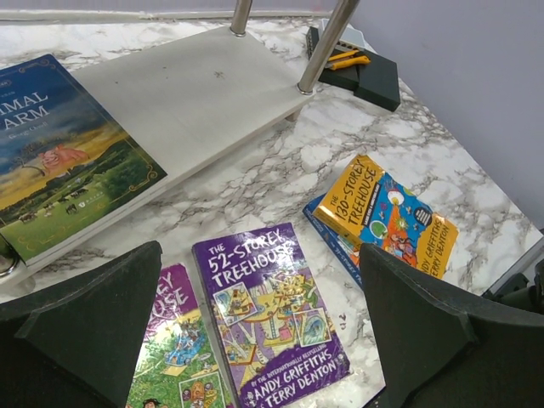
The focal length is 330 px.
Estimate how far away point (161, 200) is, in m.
0.43
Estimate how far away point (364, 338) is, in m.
0.43
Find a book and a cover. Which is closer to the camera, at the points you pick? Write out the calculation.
Book: pixel (282, 350), depth ≈ 36.3 cm
Cover: pixel (72, 166), depth ≈ 32.5 cm
Comparison: 32.5 < 36.3
Closer to the camera: cover
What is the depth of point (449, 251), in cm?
48.7
